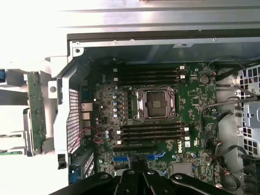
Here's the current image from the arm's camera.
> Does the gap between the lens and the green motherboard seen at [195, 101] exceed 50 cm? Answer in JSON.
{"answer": false}
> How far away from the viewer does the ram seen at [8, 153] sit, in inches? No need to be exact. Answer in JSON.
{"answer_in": 14}
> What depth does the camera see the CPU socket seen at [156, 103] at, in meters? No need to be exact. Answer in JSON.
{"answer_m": 0.36}
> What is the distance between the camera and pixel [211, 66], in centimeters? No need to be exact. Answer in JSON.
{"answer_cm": 37}
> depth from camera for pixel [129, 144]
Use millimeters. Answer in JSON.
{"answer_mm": 357}
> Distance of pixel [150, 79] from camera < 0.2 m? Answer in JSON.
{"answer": false}
